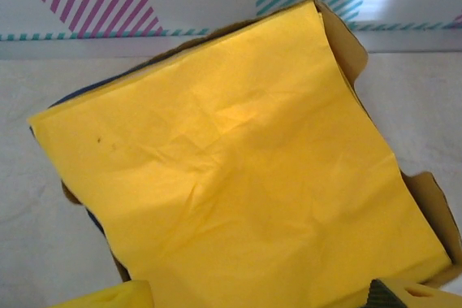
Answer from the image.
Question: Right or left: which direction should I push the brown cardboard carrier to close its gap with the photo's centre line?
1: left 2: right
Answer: 1

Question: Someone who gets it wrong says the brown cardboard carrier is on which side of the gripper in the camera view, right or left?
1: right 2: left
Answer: 2

